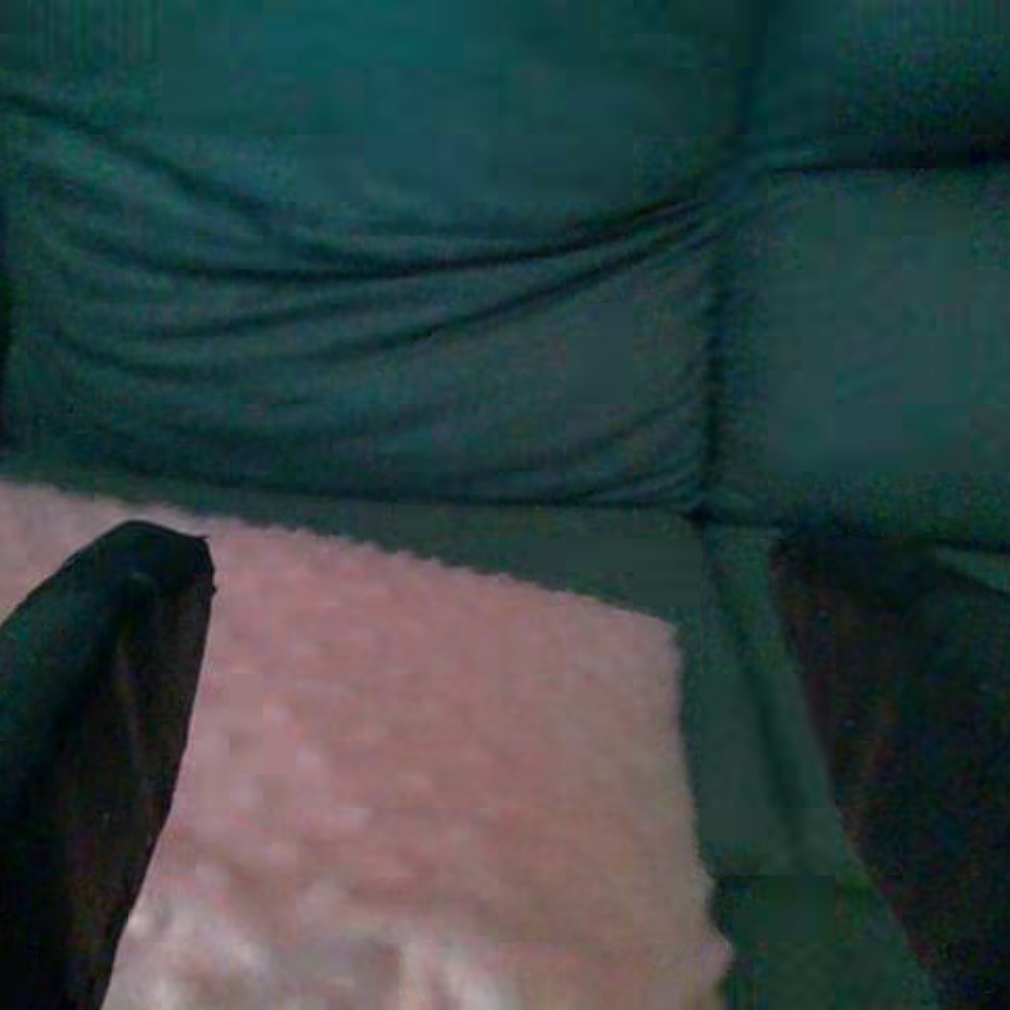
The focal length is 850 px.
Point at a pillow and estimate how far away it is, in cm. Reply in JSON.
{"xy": [354, 247], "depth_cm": 49.7}
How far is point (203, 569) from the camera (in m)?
0.096
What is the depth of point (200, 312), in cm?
51.2
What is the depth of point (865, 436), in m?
0.497
